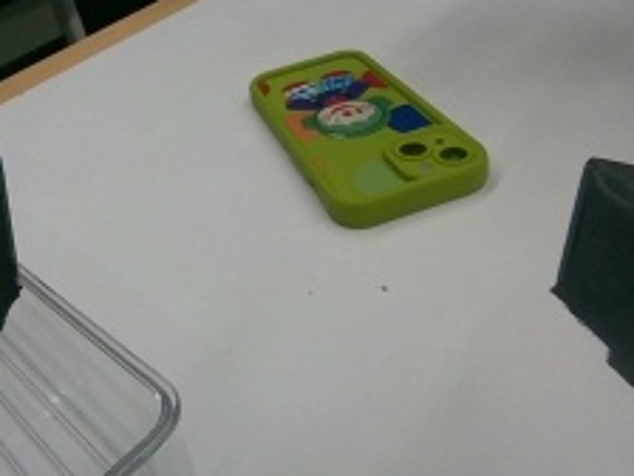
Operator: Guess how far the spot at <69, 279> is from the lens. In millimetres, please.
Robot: Roughly 265 mm.
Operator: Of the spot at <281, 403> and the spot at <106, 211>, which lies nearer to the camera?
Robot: The spot at <281, 403>.
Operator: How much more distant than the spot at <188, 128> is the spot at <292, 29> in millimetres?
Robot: Roughly 100 mm.
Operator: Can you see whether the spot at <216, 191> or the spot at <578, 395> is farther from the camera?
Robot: The spot at <216, 191>.
